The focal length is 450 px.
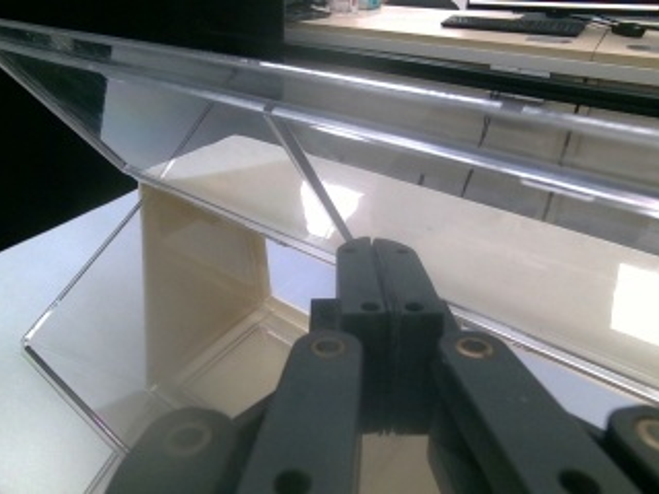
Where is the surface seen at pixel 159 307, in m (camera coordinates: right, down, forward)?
(-0.092, 0.033, 0.242)

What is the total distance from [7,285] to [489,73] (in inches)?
40.64

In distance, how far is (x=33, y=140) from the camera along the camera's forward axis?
1.122m

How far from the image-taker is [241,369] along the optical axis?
0.278 m

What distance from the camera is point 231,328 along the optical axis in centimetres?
29.6

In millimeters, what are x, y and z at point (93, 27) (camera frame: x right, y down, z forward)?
(-604, -562, 1143)

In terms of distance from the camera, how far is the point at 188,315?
0.261m

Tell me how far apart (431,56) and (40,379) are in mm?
1408

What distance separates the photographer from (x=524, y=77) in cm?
101.6

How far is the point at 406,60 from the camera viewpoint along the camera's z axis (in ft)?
3.759

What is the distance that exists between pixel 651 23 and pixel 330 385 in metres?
1.867

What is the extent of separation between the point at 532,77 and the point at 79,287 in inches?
42.34

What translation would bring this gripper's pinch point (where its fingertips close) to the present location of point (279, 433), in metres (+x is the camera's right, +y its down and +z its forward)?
(-0.016, 0.016, -0.058)

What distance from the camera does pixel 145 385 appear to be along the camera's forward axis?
0.819 feet

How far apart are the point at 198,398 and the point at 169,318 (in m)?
0.054

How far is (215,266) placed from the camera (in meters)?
0.264

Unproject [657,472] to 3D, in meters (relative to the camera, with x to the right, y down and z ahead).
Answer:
(0.038, 0.026, 0.050)

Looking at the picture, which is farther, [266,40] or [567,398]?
[266,40]

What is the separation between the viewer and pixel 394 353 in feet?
0.274

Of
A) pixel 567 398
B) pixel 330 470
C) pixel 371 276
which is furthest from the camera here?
pixel 567 398

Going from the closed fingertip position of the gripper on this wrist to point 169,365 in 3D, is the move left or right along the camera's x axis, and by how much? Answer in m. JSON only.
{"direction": "left", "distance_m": 0.103}

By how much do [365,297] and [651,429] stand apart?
0.048 m

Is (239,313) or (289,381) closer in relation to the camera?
(289,381)

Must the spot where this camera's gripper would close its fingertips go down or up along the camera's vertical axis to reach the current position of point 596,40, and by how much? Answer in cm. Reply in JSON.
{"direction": "up", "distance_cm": 64.0}

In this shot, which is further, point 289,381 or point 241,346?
point 241,346

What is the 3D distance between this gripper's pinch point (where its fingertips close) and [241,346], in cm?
19.9

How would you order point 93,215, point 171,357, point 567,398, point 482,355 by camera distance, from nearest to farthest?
point 482,355 < point 171,357 < point 567,398 < point 93,215
